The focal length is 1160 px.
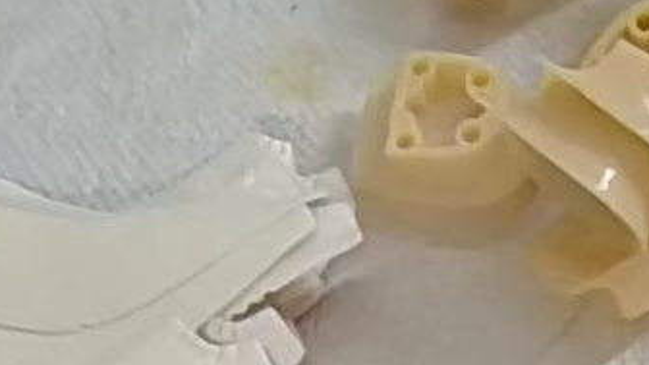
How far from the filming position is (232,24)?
0.345m

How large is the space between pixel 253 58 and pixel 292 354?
100 mm

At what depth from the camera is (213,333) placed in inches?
10.85

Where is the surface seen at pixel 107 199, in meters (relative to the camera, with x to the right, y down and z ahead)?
(-0.058, 0.005, 0.321)

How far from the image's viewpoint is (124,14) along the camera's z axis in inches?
13.84

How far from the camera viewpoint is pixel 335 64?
1.097 ft

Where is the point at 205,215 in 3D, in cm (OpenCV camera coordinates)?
(-3.0, 0.9, 29.9)

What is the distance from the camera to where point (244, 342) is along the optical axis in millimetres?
274

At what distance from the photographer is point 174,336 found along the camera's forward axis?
276 mm

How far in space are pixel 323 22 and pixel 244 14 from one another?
2.3cm

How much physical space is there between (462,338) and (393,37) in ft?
0.311

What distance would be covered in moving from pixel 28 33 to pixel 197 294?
0.114 meters

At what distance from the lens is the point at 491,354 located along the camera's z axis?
11.33 inches

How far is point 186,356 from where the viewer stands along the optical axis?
27.4cm

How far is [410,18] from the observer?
33.8 cm

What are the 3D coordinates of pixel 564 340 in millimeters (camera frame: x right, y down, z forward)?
(61, 40, 288)

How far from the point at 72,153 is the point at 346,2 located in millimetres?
89
